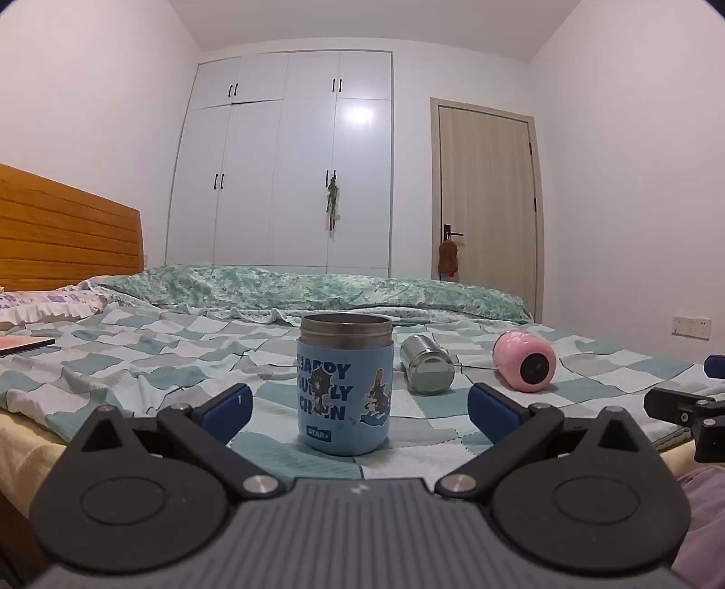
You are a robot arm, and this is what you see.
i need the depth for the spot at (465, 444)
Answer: 27.1 cm
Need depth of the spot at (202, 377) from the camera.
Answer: 41.7 cm
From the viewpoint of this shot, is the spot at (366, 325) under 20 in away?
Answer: Yes
